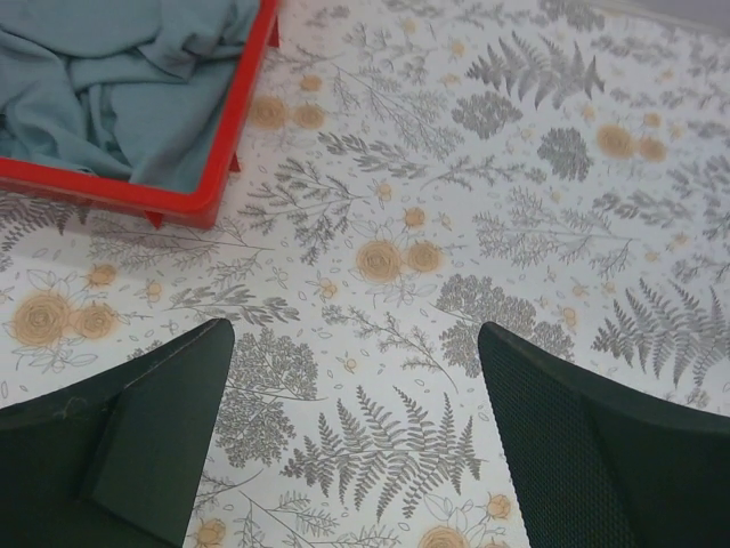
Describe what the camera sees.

A red container holding crumpled grey-blue fabric sits at the upper left on a pale surface. The surface is printed with grey ferns and leafy sprigs and with orange-tan flowers. Two dark gripper fingers reach in from the bottom, with nothing held between them.

Which of these two is further from the camera: pixel 497,275, pixel 380,34?

pixel 380,34

Tell me the distance from the camera to the crumpled grey-blue t-shirt at pixel 115,80. Answer in cm. Just the number.

35.3

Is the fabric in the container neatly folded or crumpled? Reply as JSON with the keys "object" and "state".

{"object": "fabric", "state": "crumpled"}

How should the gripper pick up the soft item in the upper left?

Pinch a raised fold of the fabric and lift it straight up slowly so it clears the rim.

Which of these is closer to the viewer: pixel 711,379 or the red plastic basket at pixel 218,194?

red plastic basket at pixel 218,194

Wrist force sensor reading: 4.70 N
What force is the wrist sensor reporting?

The wrist sensor is reporting a force of 4.70 N.

